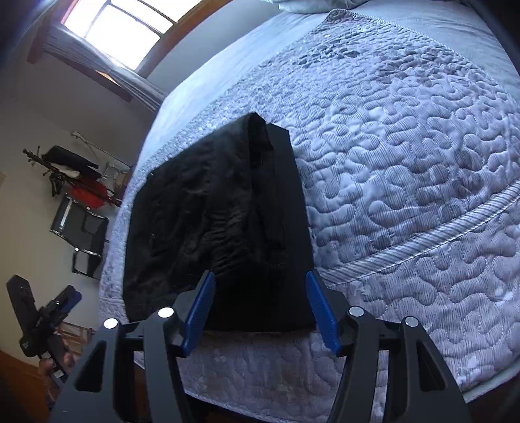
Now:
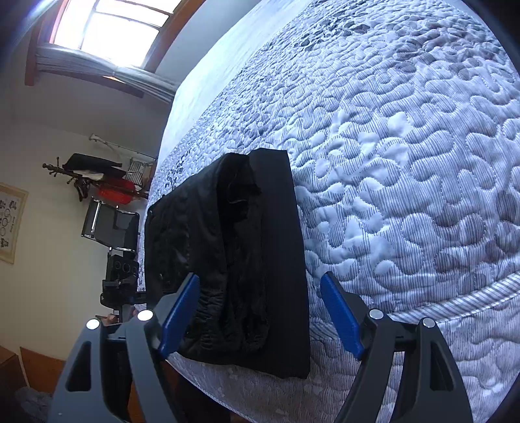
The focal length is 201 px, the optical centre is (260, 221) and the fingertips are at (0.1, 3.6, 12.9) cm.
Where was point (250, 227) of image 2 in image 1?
[265, 170]
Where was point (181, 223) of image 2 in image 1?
[203, 161]
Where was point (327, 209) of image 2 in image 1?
[323, 171]
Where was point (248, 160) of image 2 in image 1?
[264, 124]
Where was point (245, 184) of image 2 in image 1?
[261, 141]
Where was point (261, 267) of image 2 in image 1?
[277, 203]
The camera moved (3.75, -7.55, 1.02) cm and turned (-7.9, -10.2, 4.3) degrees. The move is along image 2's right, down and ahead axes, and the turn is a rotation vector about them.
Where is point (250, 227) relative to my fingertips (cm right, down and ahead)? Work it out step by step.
In image 1: (265, 170)
Lens distortion: small
Corrected for the turn = (265, 170) rotated by (7.9, 10.2, -4.3) degrees = (297, 136)
Parallax in y = 136 - 227 = -91 px
Pixels from centre = 136 - 221 = -85 px
Depth = (focal length × move down - pixels from centre × move ahead) / parallax = (201 × (-7.55) - (-85) × 1.02) / (-91) = (-1517.55 - (-86.7)) / (-91) = -1430.85 / (-91) = 15.7 cm
Right of the camera = (x - centre x) × depth / focal length = (250 - 260) × 15.7 / 201 = -0.8 cm
Down from the camera = (y - centre y) × depth / focal length = (227 - 221) × 15.7 / 201 = 0.5 cm
Offset = (right, down, depth) - fingertips = (-0.8, 0.5, 15.7) - (0.1, 3.6, 12.9) = (-0.9, -3.1, 2.8) cm
Between the fingers? no
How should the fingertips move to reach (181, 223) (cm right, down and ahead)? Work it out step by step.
In image 1: (203, 161)
Lens distortion: small
Corrected for the turn = (203, 161) rotated by (7.9, 10.2, -4.3) degrees = (233, 135)
Parallax in y = 135 - 223 = -88 px
Pixels from centre = 135 - 221 = -86 px
Depth = (focal length × move down - pixels from centre × move ahead) / parallax = (201 × (-7.55) - (-86) × 1.02) / (-88) = (-1517.55 - (-87.72)) / (-88) = -1429.83 / (-88) = 16.2 cm
Right of the camera ≈ -6.7 cm
Down from the camera ≈ 0.1 cm
Offset = (right, down, depth) - fingertips = (-6.7, 0.1, 16.2) - (0.1, 3.6, 12.9) = (-6.8, -3.5, 3.3) cm
Between the fingers? no
